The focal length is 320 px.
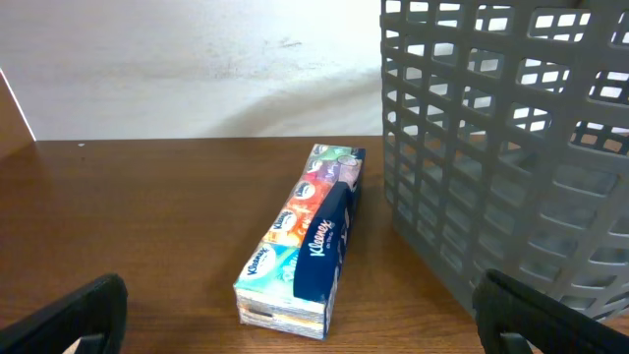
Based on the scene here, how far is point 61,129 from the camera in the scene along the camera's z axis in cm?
61.5

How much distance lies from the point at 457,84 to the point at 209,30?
0.463m

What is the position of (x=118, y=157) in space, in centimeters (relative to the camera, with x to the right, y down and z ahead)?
(-34.8, -3.6, 55.9)

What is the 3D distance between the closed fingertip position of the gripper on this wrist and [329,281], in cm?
17.1

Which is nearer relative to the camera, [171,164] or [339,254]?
[339,254]

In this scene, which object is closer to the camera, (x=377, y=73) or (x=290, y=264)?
(x=290, y=264)

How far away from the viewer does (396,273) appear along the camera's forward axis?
1.067 feet

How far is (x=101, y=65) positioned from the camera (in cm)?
55.6

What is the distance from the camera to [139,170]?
519mm

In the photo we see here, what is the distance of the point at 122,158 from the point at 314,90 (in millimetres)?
363

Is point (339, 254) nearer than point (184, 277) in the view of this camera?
Yes

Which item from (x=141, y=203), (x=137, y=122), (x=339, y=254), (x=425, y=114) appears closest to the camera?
(x=425, y=114)

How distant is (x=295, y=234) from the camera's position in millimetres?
291

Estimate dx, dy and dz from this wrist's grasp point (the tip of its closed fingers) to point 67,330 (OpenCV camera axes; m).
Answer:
(-0.050, -0.003, -0.031)

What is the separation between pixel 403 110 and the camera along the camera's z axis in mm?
272

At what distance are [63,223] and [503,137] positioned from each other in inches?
19.22

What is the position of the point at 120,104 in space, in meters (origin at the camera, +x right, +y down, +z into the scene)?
(-0.365, -0.137, 0.593)

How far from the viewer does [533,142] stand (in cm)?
16.5

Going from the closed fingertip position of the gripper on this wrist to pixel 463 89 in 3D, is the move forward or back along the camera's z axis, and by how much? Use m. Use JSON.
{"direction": "forward", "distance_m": 0.104}

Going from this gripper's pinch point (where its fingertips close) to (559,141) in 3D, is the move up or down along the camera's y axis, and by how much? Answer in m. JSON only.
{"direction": "up", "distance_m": 0.051}

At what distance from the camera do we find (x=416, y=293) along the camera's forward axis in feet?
0.998

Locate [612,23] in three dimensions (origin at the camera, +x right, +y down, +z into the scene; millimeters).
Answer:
(112, -58, 119)

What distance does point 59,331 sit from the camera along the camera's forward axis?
0.206 feet

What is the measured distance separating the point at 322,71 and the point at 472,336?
1.501 feet

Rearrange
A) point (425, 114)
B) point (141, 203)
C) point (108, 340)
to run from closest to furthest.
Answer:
1. point (108, 340)
2. point (425, 114)
3. point (141, 203)

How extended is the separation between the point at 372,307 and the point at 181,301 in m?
0.179

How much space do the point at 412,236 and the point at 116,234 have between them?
0.347 metres
